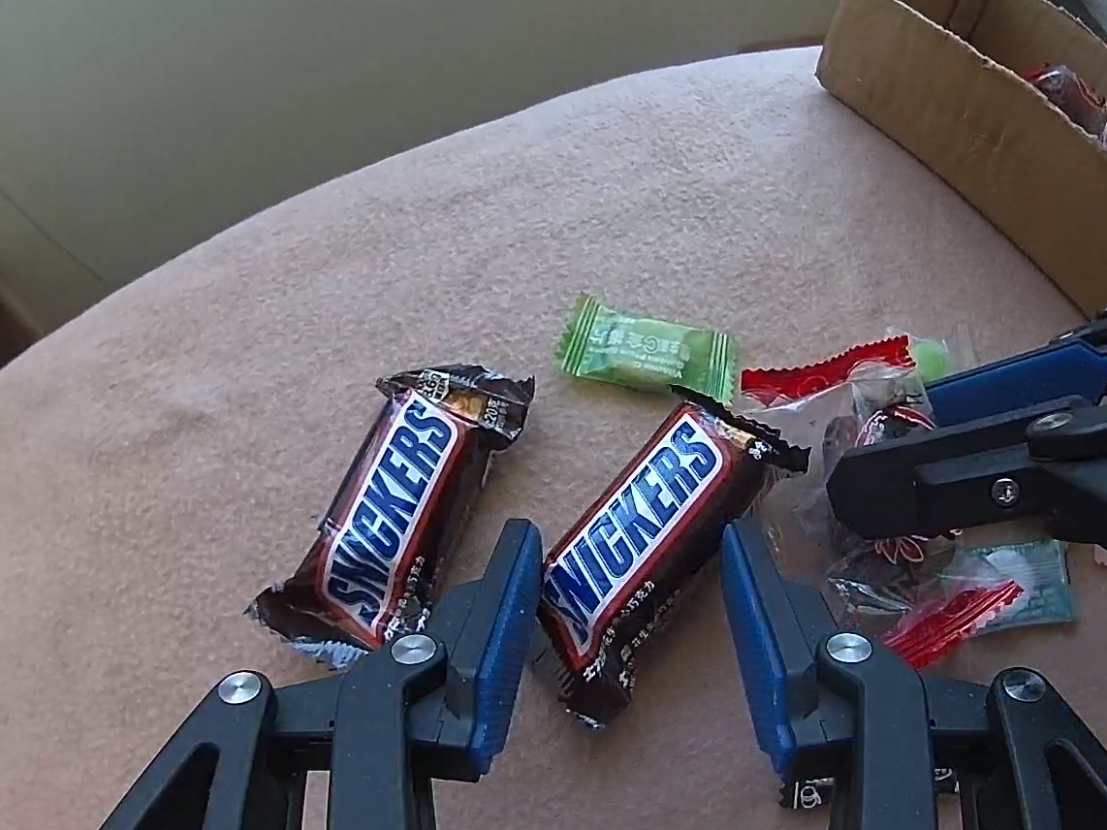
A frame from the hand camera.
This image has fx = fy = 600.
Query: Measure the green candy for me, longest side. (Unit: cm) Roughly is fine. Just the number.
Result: 5
